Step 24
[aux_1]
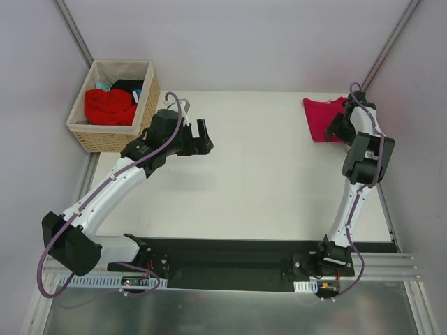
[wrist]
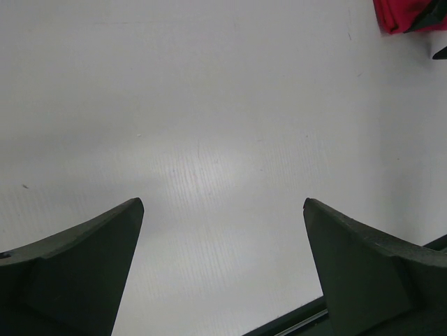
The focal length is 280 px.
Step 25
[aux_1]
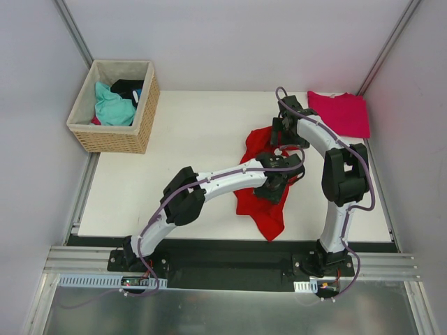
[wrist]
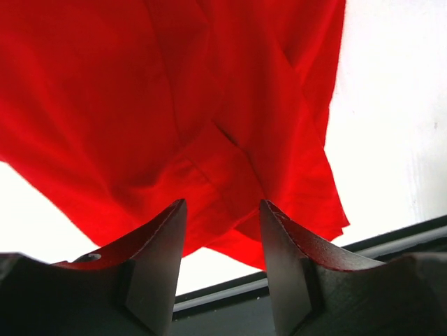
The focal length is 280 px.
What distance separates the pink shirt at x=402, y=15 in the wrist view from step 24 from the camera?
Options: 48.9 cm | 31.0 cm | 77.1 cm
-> 48.9 cm
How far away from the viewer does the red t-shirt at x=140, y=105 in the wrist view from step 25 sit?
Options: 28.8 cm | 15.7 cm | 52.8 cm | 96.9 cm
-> 15.7 cm
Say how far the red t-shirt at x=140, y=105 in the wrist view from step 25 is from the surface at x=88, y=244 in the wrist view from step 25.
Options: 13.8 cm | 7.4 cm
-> 13.8 cm
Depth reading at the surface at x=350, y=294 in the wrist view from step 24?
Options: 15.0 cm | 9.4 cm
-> 9.4 cm
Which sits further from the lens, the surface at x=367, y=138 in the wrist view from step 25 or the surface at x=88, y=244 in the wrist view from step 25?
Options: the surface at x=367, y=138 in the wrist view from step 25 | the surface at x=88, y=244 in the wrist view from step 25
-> the surface at x=88, y=244 in the wrist view from step 25
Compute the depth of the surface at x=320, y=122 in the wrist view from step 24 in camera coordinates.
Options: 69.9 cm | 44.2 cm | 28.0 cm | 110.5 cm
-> 44.2 cm
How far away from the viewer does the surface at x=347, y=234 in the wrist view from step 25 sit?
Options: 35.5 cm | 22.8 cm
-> 22.8 cm
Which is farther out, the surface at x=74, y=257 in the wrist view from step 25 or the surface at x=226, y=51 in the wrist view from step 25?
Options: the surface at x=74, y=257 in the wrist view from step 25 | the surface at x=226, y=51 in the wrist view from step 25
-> the surface at x=74, y=257 in the wrist view from step 25
